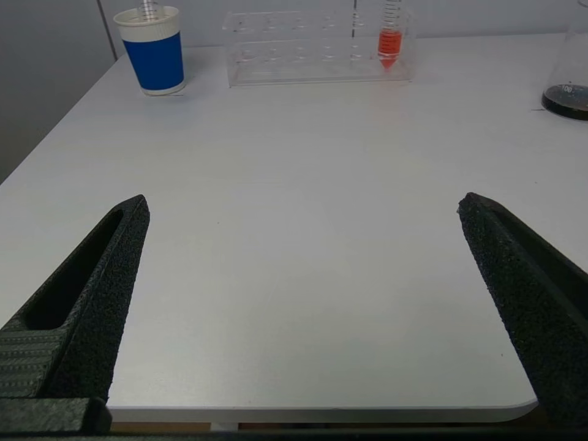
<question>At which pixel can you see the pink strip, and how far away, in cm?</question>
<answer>Not in frame.</answer>
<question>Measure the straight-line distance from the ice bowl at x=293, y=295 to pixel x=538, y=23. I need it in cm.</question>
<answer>Not in the image.</answer>
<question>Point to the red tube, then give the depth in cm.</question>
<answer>x=389, y=43, 50.3 cm</answer>
